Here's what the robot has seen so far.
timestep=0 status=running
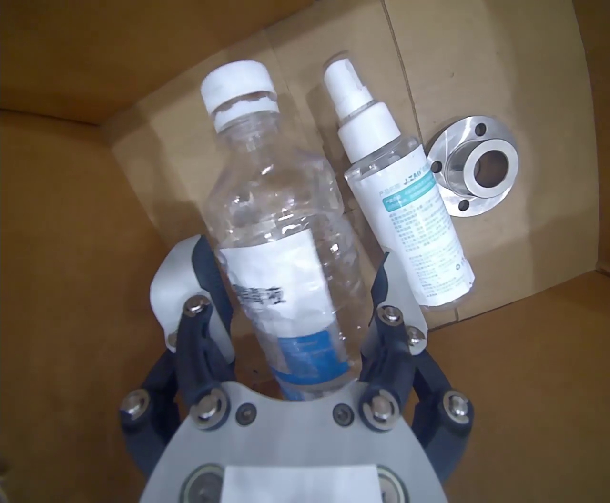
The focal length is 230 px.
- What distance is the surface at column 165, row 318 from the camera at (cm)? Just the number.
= 8.0
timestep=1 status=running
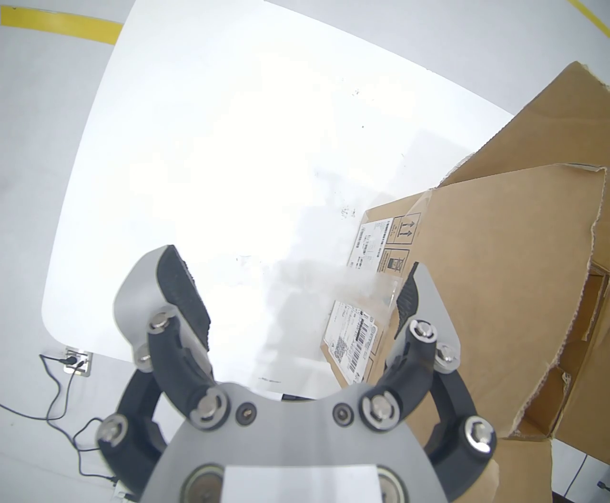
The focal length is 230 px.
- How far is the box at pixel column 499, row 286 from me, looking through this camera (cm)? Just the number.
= 12.5
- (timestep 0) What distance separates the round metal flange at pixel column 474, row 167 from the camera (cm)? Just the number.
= 11.8
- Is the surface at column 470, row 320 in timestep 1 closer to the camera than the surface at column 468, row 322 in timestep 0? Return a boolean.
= true
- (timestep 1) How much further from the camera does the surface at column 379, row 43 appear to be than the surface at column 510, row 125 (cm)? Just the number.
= 80.1
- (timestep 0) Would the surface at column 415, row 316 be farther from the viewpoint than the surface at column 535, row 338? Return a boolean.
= false
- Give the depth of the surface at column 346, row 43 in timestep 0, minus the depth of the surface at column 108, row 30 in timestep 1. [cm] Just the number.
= -69.9
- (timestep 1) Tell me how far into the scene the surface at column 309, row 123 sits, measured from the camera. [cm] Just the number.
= 34.6
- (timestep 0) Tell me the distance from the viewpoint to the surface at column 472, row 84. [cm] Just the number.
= 11.8
